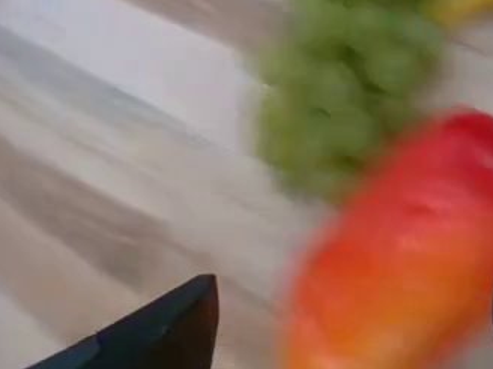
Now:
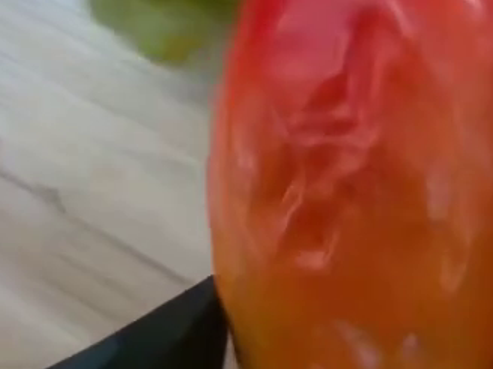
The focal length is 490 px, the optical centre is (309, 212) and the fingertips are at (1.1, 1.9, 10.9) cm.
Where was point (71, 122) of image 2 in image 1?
[225, 215]
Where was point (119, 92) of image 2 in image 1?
[258, 198]
